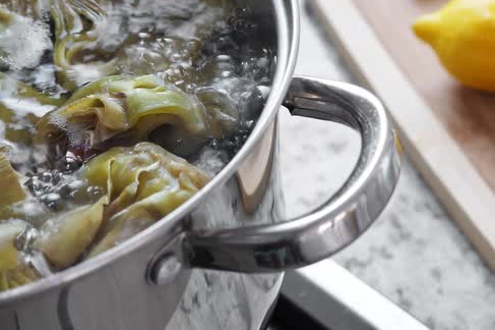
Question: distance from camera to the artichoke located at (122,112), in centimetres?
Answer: 51

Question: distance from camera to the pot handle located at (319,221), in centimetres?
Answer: 45

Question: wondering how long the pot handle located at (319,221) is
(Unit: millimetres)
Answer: 105

